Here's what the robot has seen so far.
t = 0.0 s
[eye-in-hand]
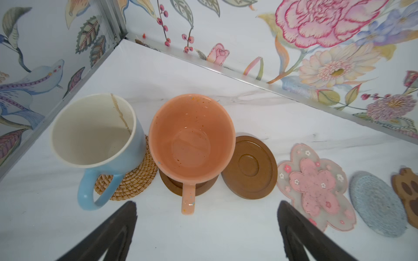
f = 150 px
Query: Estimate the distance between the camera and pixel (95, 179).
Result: approx. 0.151 m
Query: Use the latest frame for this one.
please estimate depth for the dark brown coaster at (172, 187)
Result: approx. 0.239 m
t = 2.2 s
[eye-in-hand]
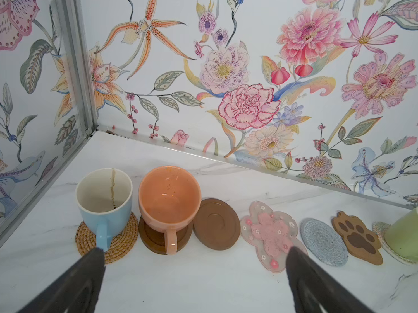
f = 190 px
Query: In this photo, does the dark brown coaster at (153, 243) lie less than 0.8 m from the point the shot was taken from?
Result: yes
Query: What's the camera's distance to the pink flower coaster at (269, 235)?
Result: approx. 0.444 m
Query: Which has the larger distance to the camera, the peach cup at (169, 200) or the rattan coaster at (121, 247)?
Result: the peach cup
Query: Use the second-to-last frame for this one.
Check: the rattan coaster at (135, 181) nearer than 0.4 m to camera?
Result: yes
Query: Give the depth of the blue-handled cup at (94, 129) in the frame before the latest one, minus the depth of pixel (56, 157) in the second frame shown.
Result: -0.265 m
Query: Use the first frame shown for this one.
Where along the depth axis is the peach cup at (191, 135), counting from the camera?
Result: approx. 0.270 m
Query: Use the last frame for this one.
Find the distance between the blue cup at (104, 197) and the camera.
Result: approx. 0.344 m
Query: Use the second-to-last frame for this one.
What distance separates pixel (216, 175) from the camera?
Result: approx. 0.186 m
